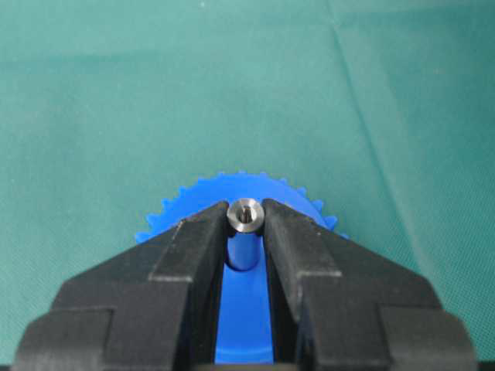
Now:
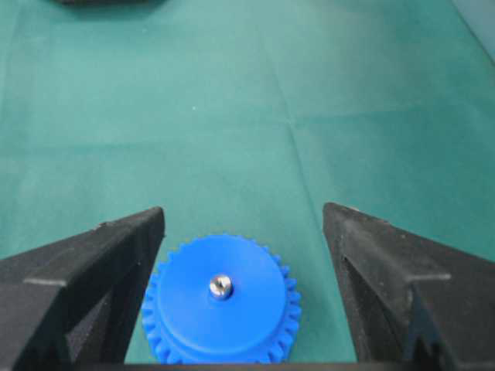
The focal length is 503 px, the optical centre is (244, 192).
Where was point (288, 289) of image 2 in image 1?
hidden
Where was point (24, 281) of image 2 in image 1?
on the gripper
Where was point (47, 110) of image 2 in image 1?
out of view
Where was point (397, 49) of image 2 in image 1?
out of view
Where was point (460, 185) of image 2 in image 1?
out of view
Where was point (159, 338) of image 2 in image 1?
hidden
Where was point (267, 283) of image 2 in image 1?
hidden
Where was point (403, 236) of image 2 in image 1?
on the gripper
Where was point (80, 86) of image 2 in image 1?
out of view
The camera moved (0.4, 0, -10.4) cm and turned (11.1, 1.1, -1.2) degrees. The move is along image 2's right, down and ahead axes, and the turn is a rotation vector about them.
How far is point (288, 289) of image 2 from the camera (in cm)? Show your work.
Same point in image 1: hidden, so can't triangulate
Depth ≈ 29.0 cm
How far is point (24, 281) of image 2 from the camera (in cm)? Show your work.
Same point in image 1: it moves with the camera, so can't triangulate
Depth ≈ 8.6 cm
